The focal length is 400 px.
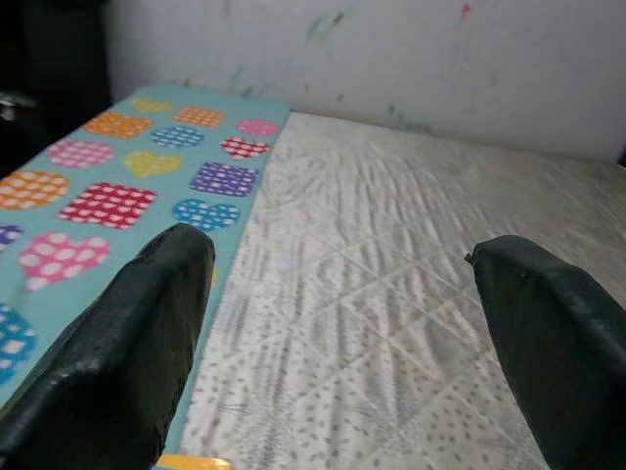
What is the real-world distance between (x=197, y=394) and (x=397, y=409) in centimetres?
23.8

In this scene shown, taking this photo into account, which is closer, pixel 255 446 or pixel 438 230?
pixel 255 446

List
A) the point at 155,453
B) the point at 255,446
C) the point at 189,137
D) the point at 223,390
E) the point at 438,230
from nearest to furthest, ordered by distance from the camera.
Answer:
the point at 155,453 → the point at 255,446 → the point at 223,390 → the point at 438,230 → the point at 189,137

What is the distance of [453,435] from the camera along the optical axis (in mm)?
459

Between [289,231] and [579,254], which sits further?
[579,254]

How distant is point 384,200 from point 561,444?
0.877 m

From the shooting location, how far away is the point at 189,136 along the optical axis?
3.434ft

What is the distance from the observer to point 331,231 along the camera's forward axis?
0.784 metres

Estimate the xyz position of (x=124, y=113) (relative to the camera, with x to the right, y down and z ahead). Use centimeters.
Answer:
(-52.5, -32.6, 109.7)

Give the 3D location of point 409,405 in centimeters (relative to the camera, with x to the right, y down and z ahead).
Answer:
(11.6, 21.4, 48.4)

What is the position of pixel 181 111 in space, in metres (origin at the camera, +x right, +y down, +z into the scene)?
(-0.395, -0.356, 1.180)

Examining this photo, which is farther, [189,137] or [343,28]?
[343,28]

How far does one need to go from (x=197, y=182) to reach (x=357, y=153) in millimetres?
491

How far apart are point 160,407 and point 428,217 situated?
87.0 cm

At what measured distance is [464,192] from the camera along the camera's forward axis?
1043 mm

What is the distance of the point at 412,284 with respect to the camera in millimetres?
683

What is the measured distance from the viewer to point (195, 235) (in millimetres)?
91

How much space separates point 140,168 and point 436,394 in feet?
2.429

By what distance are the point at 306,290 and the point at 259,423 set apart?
0.759 feet

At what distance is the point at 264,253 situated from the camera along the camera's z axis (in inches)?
27.43

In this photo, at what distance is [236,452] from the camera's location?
409mm

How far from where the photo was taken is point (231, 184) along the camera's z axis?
884 millimetres

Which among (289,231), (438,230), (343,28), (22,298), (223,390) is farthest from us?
(343,28)
